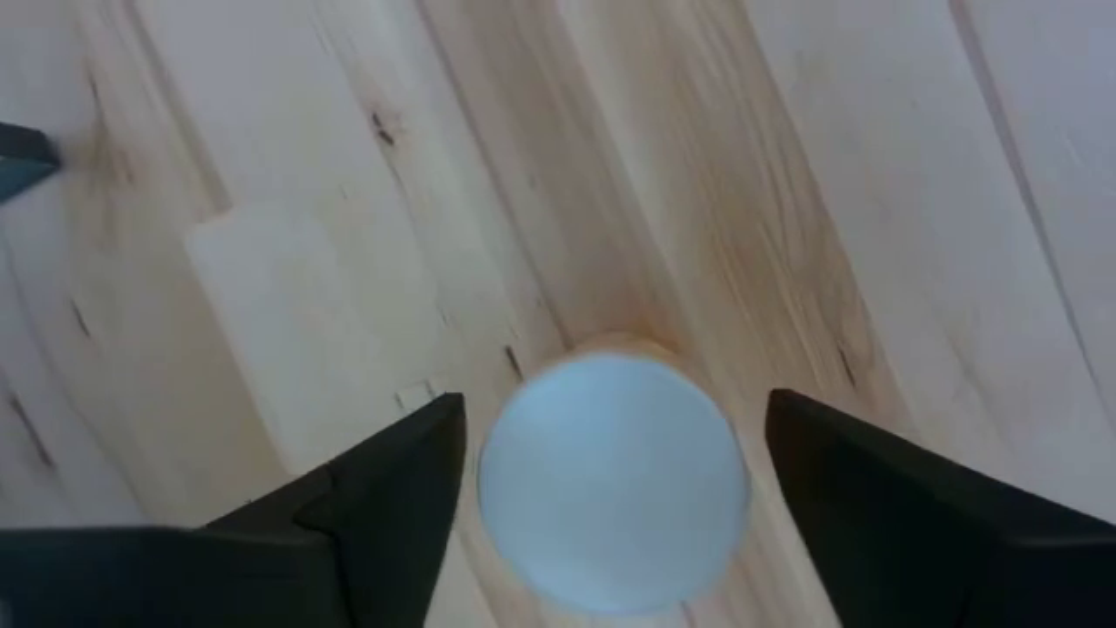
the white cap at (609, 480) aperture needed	4.4 cm.
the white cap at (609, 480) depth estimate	9.3 cm.
